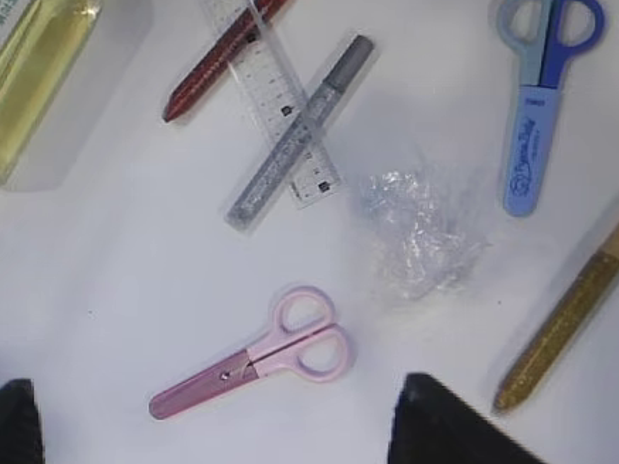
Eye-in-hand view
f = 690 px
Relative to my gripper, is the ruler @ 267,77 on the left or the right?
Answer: right
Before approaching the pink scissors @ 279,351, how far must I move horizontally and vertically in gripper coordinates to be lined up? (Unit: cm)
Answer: 4.3 cm right; 14.3 cm down
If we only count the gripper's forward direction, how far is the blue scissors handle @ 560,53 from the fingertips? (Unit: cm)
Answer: approx. 27.8 cm
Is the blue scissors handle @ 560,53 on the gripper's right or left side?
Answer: right
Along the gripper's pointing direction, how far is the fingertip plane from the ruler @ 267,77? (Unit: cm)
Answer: approx. 31.4 cm
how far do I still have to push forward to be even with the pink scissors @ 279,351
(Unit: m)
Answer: approx. 0.235 m
